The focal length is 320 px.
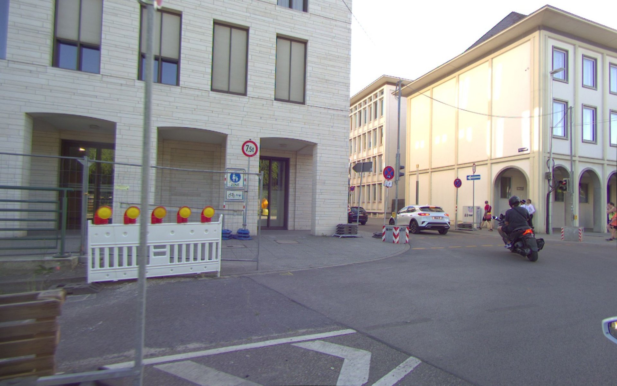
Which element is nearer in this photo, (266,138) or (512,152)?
(266,138)

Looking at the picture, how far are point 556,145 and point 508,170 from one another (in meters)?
3.61

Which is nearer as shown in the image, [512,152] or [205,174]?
[205,174]

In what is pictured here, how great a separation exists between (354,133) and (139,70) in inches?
1644

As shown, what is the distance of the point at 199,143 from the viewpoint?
14117 millimetres

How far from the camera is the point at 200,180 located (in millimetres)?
14238

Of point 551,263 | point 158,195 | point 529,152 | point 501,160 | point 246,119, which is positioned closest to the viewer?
point 551,263

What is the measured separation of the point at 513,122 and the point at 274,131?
50.0 feet

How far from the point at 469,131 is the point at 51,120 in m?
23.2

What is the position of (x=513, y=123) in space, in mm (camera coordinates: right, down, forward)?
(12205, -4156, 19080)

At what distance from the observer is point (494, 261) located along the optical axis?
7.87 meters

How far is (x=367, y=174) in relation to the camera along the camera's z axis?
3949 centimetres

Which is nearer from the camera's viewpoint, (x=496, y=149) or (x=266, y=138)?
(x=266, y=138)

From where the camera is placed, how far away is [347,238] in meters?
11.8

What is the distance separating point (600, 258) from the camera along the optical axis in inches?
325

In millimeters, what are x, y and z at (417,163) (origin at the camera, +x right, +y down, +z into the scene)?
(9188, -2644, 27182)

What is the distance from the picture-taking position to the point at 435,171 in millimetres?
25156

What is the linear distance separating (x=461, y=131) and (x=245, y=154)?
17.8 metres

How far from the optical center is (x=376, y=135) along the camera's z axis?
37412 mm

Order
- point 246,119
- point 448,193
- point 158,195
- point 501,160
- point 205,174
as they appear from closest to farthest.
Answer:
point 246,119 → point 158,195 → point 205,174 → point 501,160 → point 448,193

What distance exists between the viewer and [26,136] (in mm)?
9862

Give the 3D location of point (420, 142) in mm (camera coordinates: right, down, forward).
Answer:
(9345, -4265, 26903)

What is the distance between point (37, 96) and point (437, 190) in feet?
78.6
